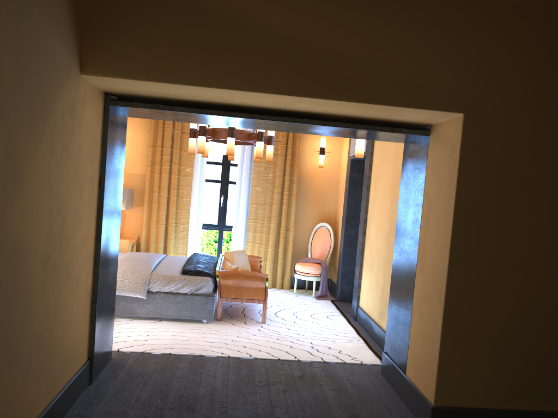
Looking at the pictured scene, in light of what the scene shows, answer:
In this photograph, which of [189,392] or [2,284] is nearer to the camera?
[2,284]

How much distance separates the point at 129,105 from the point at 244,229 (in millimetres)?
4382

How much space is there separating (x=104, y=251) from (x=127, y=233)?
421 cm

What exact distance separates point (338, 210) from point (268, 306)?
2226 millimetres

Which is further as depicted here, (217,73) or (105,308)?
(105,308)

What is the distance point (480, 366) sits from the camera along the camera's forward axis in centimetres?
334

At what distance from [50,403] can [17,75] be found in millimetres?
1908

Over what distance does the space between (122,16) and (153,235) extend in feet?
16.3

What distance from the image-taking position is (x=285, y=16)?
3.09 meters

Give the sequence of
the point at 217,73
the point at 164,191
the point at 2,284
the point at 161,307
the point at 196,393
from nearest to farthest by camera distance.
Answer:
the point at 2,284 → the point at 217,73 → the point at 196,393 → the point at 161,307 → the point at 164,191

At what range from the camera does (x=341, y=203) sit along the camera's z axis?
7790 mm

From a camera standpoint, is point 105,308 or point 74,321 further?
point 105,308

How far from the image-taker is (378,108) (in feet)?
10.7

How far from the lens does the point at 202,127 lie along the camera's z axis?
5.56m

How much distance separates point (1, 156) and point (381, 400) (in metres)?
3.17

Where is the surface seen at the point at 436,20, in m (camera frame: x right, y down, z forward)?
(1.03, -1.31, 3.17)

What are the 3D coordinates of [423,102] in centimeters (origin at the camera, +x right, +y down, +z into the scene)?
(96, -78, 319)

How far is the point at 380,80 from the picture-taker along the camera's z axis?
3.16 meters

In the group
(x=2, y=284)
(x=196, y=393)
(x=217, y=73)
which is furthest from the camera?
(x=196, y=393)

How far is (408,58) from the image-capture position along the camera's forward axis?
10.4 feet

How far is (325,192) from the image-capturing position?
316 inches

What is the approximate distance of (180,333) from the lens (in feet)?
16.7

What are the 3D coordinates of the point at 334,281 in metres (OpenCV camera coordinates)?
(0.90, 1.01, 7.82)
